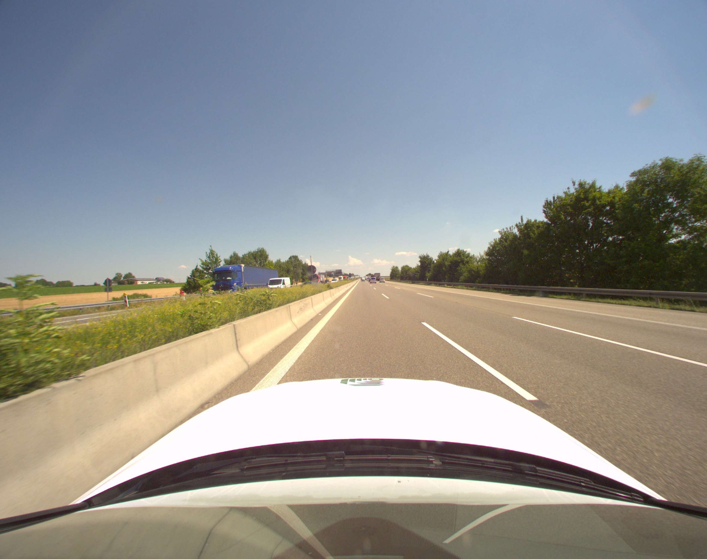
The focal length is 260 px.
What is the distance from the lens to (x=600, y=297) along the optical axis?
16553mm

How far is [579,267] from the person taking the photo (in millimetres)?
20703

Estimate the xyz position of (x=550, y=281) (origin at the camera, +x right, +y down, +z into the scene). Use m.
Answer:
(17.19, 0.31, 23.64)

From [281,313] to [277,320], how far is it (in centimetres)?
44

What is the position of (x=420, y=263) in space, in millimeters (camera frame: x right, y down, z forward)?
(16815, -3867, 71750)

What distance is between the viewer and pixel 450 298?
62.3 ft

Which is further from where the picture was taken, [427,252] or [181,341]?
[427,252]

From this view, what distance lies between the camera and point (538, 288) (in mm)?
20812

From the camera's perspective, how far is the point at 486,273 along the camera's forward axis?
3516cm

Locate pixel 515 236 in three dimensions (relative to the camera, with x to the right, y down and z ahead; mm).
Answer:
(16977, -4434, 28507)

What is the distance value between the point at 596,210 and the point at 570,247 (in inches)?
117

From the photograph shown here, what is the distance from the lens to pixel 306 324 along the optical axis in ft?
29.6

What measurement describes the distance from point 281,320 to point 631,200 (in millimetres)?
22362

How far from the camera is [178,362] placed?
3154 mm

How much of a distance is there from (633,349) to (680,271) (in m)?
15.4

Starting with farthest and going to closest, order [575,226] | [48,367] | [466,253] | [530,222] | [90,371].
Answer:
1. [466,253]
2. [530,222]
3. [575,226]
4. [90,371]
5. [48,367]

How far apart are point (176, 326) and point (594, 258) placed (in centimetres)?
2505

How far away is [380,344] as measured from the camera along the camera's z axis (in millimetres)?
6134

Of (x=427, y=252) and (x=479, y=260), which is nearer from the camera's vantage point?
(x=479, y=260)

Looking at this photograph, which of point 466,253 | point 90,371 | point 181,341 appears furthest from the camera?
point 466,253

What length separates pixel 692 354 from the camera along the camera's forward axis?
16.2 ft

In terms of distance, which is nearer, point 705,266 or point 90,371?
point 90,371

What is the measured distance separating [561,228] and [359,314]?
19.9m
